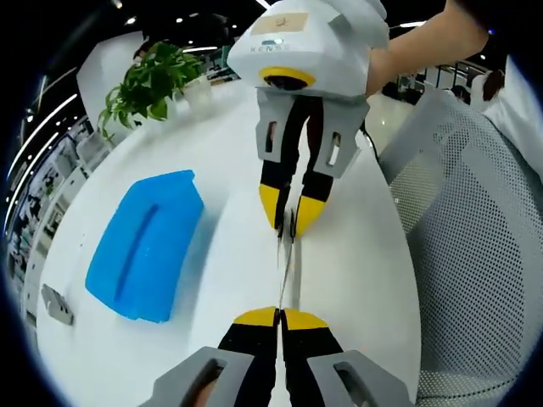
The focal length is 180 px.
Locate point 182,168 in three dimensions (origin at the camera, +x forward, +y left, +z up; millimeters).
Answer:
(289, 186, 99)

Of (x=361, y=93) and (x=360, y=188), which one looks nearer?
(x=361, y=93)

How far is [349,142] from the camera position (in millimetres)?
112

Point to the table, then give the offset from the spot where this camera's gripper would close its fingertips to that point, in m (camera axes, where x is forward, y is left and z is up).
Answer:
[356,254], offset (0.043, -0.068, 0.026)

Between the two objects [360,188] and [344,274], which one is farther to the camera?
[360,188]

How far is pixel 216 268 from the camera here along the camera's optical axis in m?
0.164

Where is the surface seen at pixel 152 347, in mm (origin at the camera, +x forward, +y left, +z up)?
(111, 132, -129)

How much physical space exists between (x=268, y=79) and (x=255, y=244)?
145mm

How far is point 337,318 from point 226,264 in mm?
113

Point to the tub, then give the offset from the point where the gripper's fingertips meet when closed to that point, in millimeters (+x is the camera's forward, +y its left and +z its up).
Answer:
(140, 254), offset (63, 189, 14)

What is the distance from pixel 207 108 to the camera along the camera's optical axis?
0.439m

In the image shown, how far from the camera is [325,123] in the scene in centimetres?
11.1

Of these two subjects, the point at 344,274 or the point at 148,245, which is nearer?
the point at 344,274

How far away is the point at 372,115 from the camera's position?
2.296 metres

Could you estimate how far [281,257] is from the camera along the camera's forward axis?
0.546ft

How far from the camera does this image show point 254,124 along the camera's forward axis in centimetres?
36.9

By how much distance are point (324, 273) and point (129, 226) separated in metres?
0.254

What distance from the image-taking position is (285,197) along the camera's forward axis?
0.165 metres

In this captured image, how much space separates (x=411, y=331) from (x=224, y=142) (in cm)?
41.1
